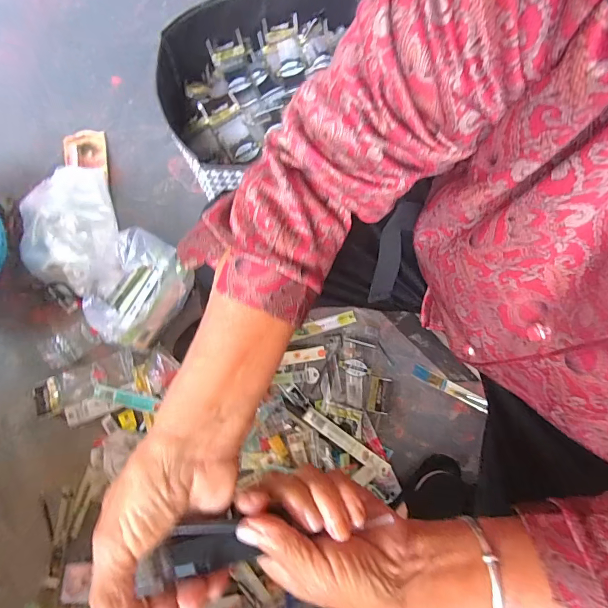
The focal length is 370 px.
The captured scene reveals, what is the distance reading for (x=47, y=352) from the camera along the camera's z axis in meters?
0.706

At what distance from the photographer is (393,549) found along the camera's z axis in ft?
0.725

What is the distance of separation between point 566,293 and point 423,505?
0.586m

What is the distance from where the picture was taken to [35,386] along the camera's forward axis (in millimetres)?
708

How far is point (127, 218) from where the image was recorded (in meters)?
0.774

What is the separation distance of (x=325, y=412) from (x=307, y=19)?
0.778 m

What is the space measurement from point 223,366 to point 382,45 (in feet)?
0.604

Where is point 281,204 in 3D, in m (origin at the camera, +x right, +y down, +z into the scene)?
(-0.014, -0.063, 0.230)

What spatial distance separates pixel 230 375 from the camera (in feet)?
0.721

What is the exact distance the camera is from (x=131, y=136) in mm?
821

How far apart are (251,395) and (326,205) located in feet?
0.427

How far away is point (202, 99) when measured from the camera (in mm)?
734

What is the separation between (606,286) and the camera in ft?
0.524

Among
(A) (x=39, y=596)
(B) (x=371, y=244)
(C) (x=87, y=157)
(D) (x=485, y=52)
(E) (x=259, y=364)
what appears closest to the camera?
(D) (x=485, y=52)

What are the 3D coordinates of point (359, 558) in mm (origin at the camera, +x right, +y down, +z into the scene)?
(32, 145, 210)

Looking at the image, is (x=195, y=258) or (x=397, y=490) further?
(x=397, y=490)

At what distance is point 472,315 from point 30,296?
833 mm

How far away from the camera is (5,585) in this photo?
65.0 centimetres

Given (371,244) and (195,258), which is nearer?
(195,258)

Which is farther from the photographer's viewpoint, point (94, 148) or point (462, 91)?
point (94, 148)

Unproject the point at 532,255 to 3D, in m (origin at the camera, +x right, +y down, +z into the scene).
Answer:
(0.117, -0.025, 0.187)

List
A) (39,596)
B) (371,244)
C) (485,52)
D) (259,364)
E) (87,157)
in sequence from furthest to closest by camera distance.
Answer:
(87,157) → (39,596) → (371,244) → (259,364) → (485,52)

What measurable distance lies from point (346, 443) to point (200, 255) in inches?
21.12
